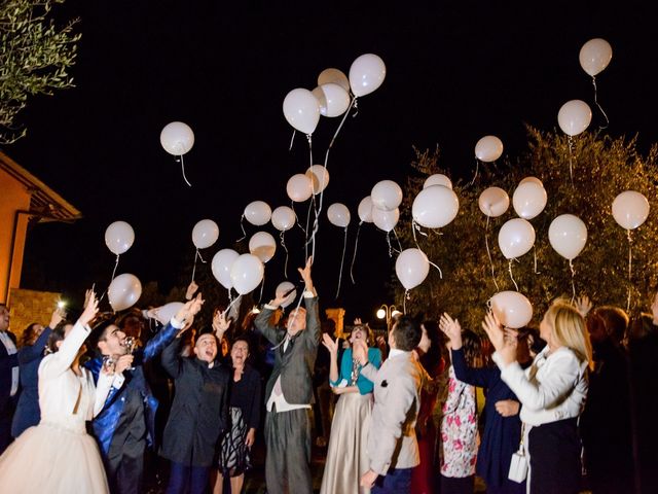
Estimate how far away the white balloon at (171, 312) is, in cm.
701.2
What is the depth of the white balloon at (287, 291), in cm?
705.1
